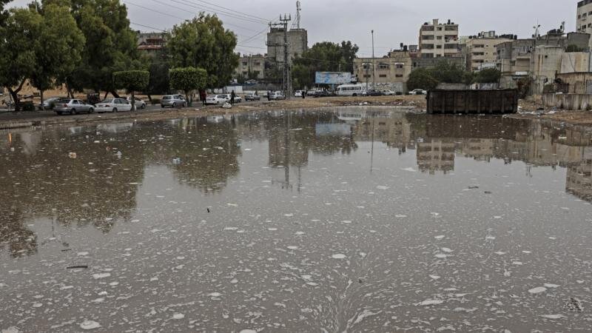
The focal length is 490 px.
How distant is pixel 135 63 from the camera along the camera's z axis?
43.6 meters

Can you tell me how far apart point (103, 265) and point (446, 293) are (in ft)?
12.5

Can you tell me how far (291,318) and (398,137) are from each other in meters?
16.2

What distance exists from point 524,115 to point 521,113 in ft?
4.47

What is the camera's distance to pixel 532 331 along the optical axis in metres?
4.10

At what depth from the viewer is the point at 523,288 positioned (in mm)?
4930

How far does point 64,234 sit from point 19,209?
2.05 m

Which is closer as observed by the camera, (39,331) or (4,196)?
(39,331)

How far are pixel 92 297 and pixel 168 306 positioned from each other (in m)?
0.83

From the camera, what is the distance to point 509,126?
24344 mm

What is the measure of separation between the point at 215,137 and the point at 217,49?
33760 millimetres

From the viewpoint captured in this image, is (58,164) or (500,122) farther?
(500,122)

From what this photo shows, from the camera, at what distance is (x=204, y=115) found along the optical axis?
38375 mm

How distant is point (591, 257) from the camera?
5781mm

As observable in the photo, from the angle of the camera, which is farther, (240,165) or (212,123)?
(212,123)

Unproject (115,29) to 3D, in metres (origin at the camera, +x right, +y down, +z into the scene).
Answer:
(-16.34, -12.38, 44.06)

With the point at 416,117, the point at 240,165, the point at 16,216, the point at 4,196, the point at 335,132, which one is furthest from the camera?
the point at 416,117

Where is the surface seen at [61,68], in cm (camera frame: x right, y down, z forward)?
(-1661, -693, 3434)

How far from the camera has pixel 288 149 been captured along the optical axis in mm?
15984

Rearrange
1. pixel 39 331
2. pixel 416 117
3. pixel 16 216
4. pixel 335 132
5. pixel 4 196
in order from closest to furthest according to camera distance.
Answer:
pixel 39 331 < pixel 16 216 < pixel 4 196 < pixel 335 132 < pixel 416 117

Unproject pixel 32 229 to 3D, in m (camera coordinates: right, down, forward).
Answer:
(-3.85, 0.92, 7.11)

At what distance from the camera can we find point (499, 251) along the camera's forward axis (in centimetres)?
597

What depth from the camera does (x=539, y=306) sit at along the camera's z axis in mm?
4543
